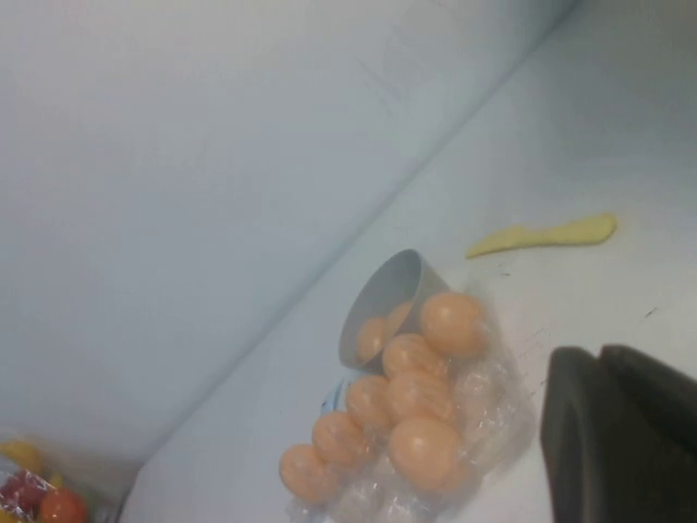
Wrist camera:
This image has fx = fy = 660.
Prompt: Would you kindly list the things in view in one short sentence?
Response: I can see several brown eggs, a clear plastic package, a grey metal cup or bowl, a yellow knife-like utensil, some colourful items in the lower-left corner, and a dark part of the gripper on a white surface.

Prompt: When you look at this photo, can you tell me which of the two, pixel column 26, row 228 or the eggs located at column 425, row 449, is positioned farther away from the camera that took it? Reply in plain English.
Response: It would be pixel column 26, row 228.

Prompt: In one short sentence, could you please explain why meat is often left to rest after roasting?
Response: Resting lets the juices settle back into the meat, so less is lost when it is carved.

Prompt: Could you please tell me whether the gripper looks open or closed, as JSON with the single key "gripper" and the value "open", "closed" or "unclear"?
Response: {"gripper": "unclear"}

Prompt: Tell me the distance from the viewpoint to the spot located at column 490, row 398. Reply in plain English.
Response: 0.436 m.

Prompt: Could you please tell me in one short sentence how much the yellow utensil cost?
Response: I'm sorry, but I can't tell its price from a photo.

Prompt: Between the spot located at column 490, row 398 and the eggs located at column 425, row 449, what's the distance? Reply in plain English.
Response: They're about 0.065 m apart.

